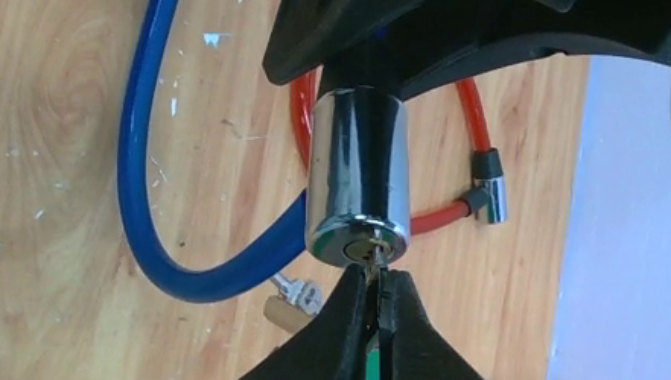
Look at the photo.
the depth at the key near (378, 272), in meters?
0.140 m

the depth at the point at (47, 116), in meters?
0.283 m

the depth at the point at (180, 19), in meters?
0.325 m

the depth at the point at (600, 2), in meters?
0.129 m

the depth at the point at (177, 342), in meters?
0.335 m

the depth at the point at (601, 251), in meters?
0.663 m

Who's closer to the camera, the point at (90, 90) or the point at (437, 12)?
the point at (437, 12)

